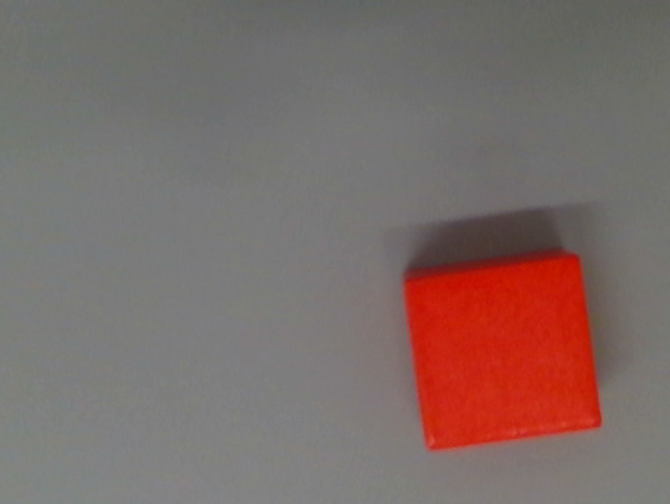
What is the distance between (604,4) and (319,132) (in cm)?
8.5

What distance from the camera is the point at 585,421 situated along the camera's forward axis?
0.259 m

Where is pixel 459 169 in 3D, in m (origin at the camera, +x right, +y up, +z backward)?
(0.034, 0.023, -0.276)

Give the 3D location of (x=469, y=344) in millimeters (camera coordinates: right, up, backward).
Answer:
(34, -24, -260)

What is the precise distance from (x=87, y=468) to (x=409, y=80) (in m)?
0.137

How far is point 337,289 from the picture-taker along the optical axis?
0.279 metres

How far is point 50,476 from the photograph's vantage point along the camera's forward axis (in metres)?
0.284

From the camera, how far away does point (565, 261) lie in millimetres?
258

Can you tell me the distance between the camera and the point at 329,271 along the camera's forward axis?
0.279 metres

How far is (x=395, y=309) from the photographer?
0.914 ft

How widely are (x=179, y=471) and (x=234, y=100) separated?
0.102 m

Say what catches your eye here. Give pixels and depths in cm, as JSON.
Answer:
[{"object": "pale grey table", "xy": [114, 299], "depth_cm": 28.1}]

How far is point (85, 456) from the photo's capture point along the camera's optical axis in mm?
284

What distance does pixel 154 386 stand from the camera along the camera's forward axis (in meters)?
0.282

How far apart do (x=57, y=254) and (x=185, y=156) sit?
0.044m
